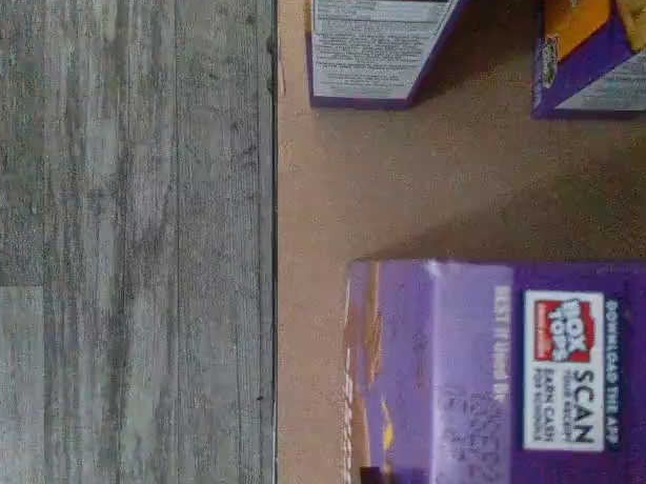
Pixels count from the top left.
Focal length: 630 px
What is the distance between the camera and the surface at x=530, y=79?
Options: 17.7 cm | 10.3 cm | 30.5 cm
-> 30.5 cm
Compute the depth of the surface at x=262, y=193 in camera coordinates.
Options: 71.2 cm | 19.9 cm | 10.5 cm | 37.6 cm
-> 37.6 cm
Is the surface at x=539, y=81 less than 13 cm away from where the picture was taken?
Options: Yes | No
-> No
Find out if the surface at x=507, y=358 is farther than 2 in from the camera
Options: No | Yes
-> Yes
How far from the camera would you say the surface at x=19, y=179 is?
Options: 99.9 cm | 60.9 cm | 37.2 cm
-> 37.2 cm
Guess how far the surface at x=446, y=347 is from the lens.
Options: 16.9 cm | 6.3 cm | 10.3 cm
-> 10.3 cm
